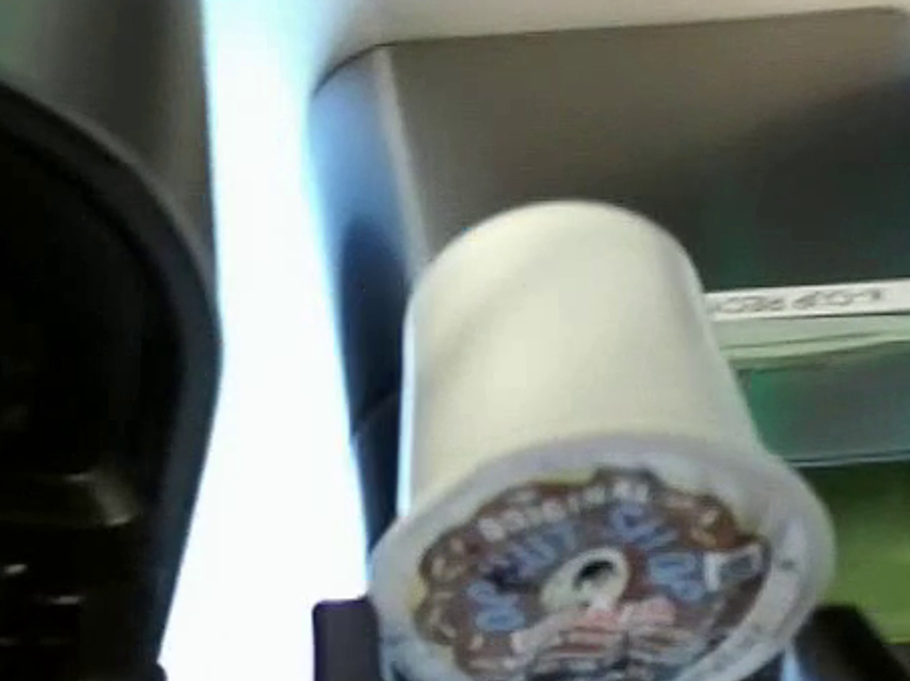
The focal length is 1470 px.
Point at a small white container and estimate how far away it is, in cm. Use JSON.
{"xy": [609, 549], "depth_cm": 15.6}
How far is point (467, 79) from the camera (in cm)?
49.8
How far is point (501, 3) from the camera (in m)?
0.50
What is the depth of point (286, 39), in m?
0.51
